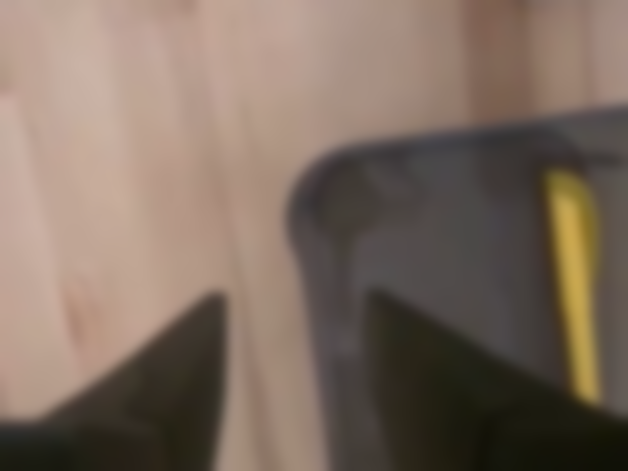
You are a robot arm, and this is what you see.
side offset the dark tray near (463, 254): Right 88 millimeters.
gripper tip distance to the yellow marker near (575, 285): 175 millimeters.
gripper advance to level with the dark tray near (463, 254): 122 millimeters.
